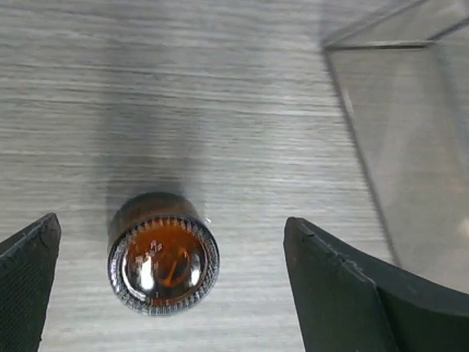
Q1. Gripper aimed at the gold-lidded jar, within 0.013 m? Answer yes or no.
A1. no

